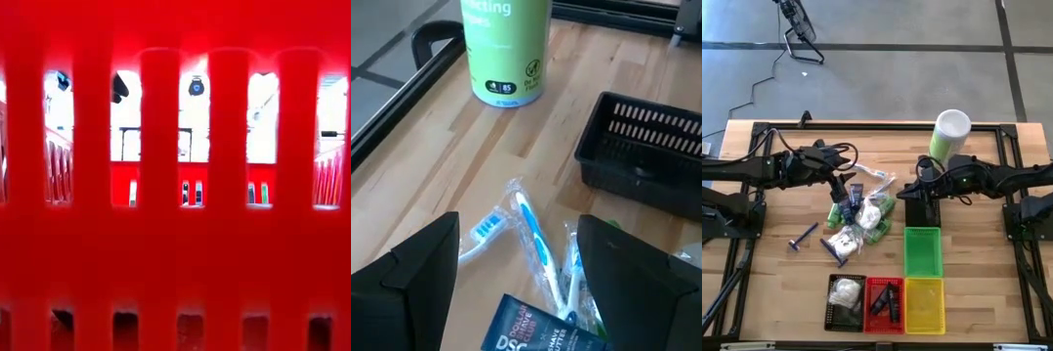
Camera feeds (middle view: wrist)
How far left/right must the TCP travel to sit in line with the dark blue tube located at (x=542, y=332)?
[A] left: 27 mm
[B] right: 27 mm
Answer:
B
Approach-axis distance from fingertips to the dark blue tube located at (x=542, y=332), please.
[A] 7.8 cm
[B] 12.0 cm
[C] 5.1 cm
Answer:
A
